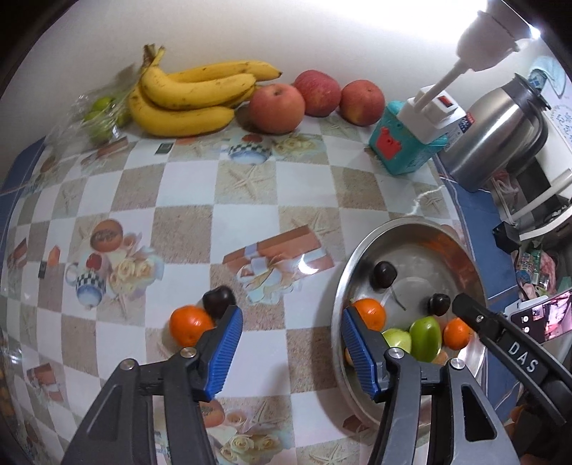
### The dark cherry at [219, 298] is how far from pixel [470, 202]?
~429 mm

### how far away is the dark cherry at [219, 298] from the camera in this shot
~161 mm

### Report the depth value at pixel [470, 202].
~296 mm

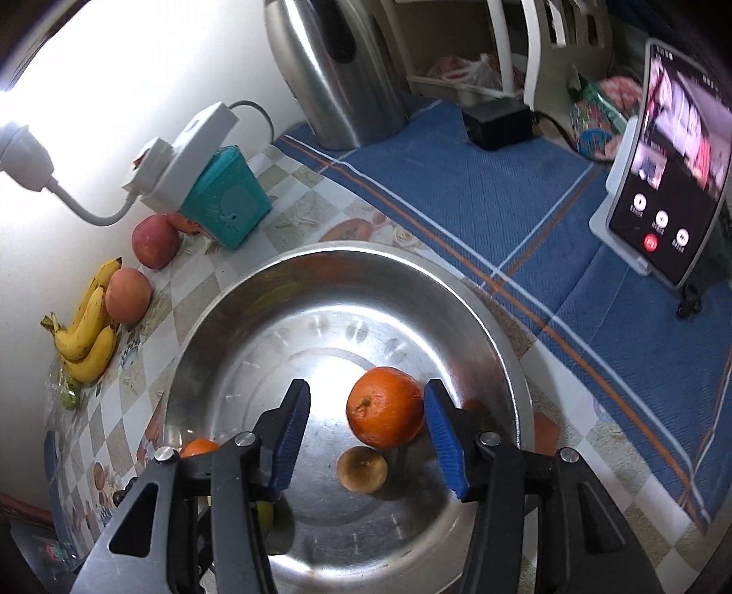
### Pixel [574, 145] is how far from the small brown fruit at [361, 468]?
~357 mm

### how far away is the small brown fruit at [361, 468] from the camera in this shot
~118 mm

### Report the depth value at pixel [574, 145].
~200 mm

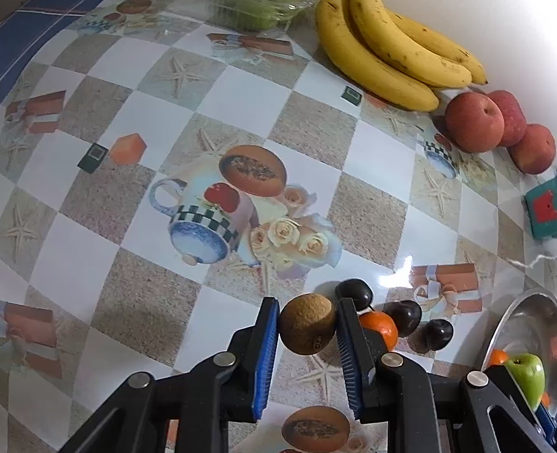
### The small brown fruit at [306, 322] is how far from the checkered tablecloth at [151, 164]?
~164 mm

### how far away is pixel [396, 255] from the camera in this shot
~213 mm

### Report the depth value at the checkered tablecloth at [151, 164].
~196 mm

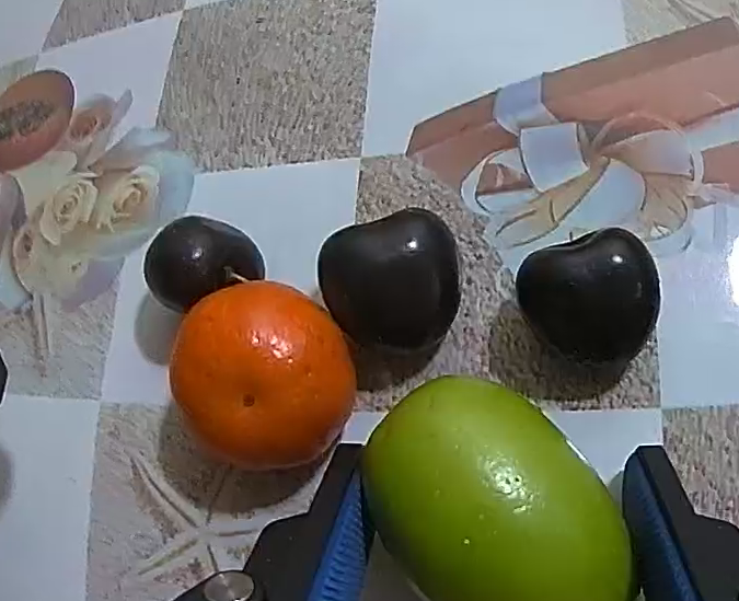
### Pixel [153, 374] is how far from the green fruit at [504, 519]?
~97 mm

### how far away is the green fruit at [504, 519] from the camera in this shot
~92 mm

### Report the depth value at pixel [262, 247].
~159 mm

